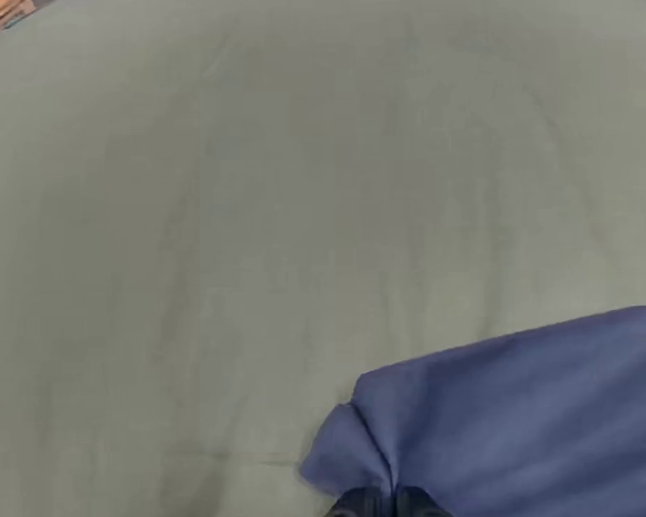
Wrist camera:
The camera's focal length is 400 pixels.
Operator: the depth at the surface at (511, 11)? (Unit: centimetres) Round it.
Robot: About 31 centimetres from the camera.
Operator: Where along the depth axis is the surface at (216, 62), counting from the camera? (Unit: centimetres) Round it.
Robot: About 26 centimetres.
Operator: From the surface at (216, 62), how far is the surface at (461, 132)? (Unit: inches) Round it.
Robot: I get 7 inches.
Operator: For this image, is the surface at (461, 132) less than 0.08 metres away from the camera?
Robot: No.
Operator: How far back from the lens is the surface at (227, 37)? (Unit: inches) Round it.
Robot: It's 11 inches away.
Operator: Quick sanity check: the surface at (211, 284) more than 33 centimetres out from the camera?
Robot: No.
